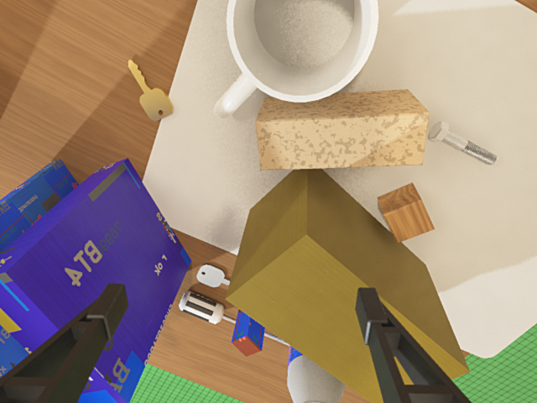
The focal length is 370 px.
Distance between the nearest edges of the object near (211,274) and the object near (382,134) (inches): 5 in
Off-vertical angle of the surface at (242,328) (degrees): 0 deg
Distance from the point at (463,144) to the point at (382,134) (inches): 3 in
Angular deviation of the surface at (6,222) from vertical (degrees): 10 deg
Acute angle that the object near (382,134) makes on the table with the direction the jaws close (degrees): 5 deg
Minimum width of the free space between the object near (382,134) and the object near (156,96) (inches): 3 in
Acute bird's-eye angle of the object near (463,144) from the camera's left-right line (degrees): 25 deg
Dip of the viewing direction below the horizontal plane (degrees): 59 deg
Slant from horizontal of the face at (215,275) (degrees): 0 deg
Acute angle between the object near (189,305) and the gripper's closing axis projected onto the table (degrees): 26 deg
